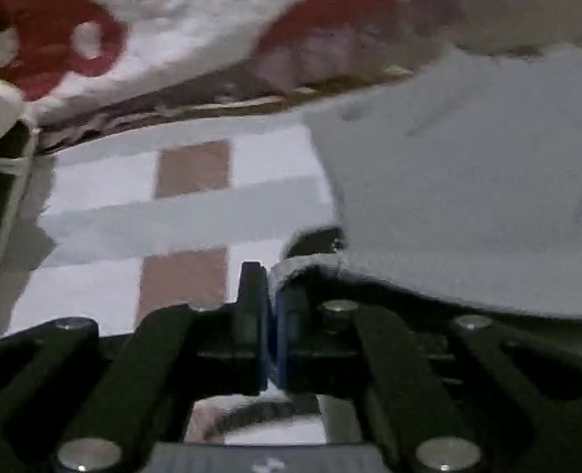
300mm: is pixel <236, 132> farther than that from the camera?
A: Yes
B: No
A

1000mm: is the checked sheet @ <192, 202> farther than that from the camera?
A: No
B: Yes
A

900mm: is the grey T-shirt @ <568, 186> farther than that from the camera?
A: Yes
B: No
B

